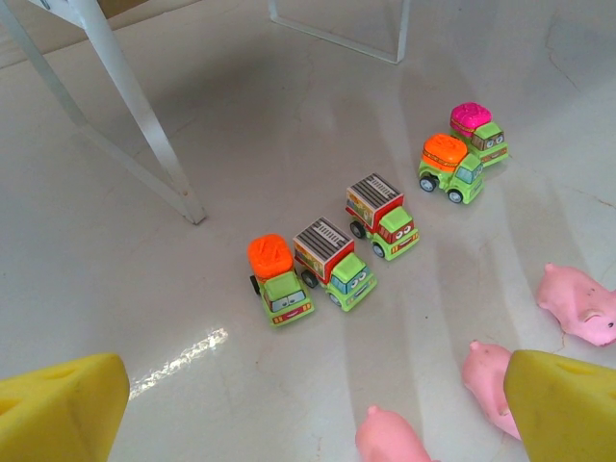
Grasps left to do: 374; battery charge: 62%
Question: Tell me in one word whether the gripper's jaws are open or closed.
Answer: Open

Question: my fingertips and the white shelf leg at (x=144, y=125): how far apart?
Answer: About 191 mm.

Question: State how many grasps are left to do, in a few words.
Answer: 374 grasps

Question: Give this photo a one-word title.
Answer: Toys

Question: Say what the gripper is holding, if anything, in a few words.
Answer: Nothing

